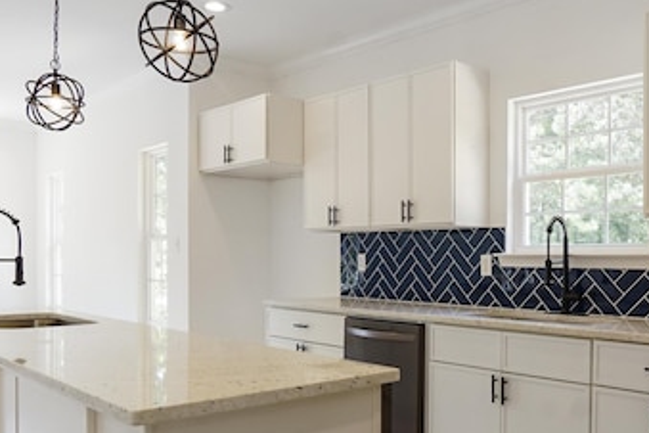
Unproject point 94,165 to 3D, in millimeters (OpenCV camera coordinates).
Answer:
(-2144, -462, 7024)

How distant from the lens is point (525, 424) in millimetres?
2899

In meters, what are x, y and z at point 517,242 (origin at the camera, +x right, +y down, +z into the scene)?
(1.09, 0.14, 3.77)

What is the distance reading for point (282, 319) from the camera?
439cm

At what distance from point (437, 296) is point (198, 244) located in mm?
2091

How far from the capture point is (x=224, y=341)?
2.33m

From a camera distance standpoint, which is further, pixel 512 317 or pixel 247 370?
pixel 512 317

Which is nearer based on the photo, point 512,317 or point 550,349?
point 550,349

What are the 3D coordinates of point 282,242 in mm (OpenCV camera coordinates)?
(-323, 216, 5665)

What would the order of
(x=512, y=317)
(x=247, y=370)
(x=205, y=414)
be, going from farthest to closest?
(x=512, y=317) > (x=247, y=370) > (x=205, y=414)

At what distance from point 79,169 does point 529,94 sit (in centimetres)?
505

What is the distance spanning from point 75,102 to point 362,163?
5.30 feet

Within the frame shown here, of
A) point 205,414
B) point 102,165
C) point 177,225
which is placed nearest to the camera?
point 205,414

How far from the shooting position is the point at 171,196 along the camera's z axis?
18.6 ft

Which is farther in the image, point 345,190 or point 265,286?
point 265,286

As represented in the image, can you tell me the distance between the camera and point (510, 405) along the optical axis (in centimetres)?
297

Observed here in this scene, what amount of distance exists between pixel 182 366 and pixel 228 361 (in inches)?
5.3

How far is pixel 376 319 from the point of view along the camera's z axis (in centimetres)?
364

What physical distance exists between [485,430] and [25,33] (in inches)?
162

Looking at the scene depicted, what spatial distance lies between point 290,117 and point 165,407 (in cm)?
366

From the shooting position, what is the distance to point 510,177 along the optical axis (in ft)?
12.4

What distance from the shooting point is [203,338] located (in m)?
2.47

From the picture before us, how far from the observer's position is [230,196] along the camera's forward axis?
5.64m
